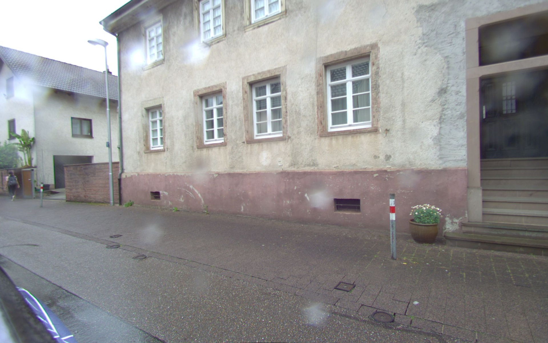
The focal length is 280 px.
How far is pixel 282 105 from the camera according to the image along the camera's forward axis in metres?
6.95

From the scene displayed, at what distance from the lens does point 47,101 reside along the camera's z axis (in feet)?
59.2

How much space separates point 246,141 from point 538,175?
6035 millimetres

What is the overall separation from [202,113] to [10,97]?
19.6m

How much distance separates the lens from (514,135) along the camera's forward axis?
5894mm

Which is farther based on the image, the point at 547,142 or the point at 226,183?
the point at 226,183

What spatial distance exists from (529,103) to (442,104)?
7.65ft

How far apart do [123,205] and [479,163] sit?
1137 centimetres

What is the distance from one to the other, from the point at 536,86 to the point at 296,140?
16.1 ft

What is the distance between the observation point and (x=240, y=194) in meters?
7.66

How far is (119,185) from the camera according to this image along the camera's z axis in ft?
36.6

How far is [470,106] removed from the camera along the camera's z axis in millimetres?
4783

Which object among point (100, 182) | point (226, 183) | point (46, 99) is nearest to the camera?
point (226, 183)

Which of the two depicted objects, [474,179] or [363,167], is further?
[363,167]

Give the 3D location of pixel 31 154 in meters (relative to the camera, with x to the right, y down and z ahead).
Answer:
(-14.88, -0.95, 17.77)

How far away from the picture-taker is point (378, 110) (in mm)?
5656

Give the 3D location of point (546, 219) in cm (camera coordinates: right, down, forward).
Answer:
(433, 74, 445)

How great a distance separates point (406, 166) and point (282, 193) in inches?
110

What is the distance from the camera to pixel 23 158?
60.4ft

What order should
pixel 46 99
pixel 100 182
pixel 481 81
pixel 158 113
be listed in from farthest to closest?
pixel 46 99 → pixel 100 182 → pixel 158 113 → pixel 481 81

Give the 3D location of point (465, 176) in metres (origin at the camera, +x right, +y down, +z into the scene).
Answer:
(3.32, 0.10, 4.82)

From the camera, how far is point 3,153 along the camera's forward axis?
727 inches
